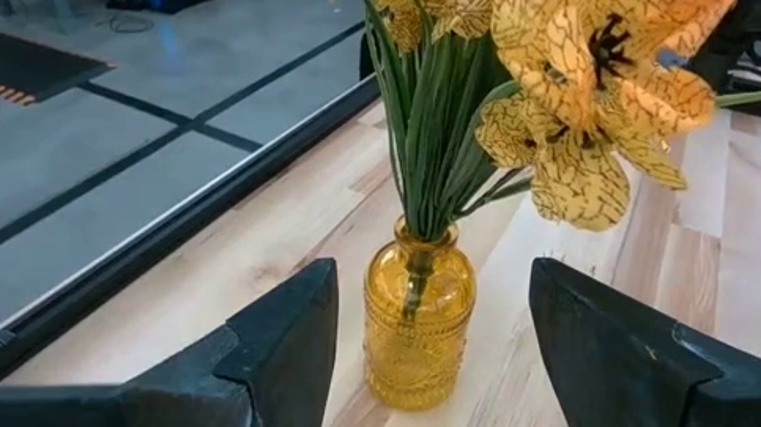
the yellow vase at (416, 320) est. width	5.9 cm
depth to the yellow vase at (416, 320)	26.8 cm
